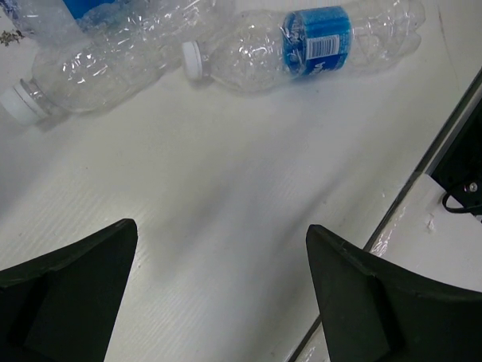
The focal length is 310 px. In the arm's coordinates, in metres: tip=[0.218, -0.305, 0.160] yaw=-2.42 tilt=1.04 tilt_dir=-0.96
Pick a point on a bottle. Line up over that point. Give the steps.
Bottle: at (267, 48)
Going straight down, the gripper lands at: (198, 235)
Gap right in the image ≈ 0.064 m
Gap up in the image ≈ 0.190 m
Image right, in the arm's axes = (cos(yaw), sin(yaw)) = (cos(-2.42), sin(-2.42)) = (-0.751, -0.661)
Image up, in the arm's axes = (-sin(yaw), cos(yaw)) = (0.661, -0.751)
Move = gap right · image right + gap up · image up = 0.064 · (-0.751, -0.661) + 0.190 · (0.661, -0.751) = (0.078, -0.185) m
New position = tip + move = (0.218, -0.305) + (0.078, -0.185) = (0.296, -0.490) m
Distance to move = √(0.078² + (-0.185)²) = 0.201 m
Lined up to begin with (within 0.02 m)? 0.201 ≥ 0.02, so no
